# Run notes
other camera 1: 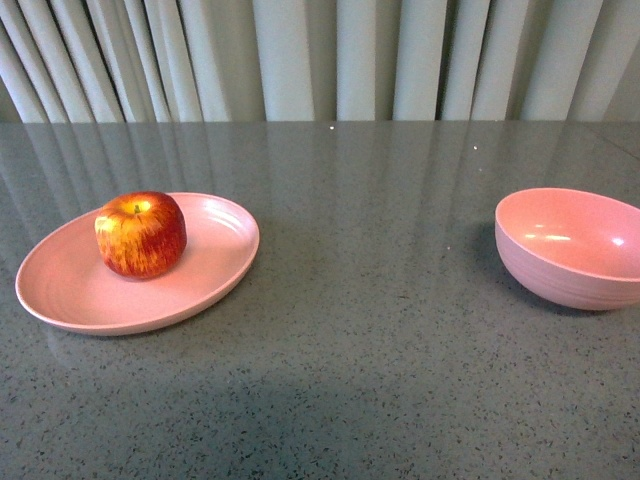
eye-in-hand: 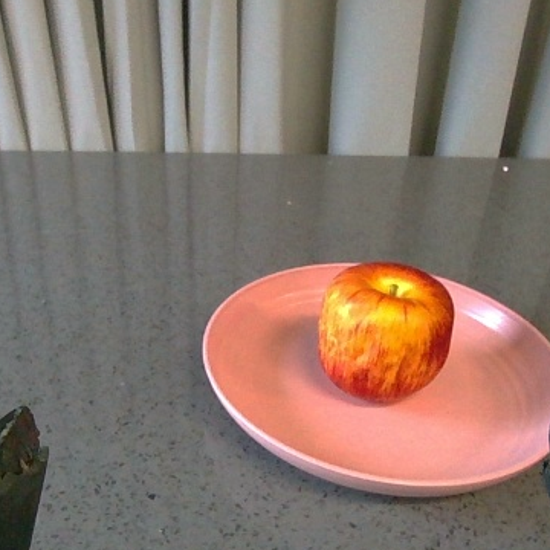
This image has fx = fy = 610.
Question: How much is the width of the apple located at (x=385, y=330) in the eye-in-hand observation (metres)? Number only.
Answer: 0.06

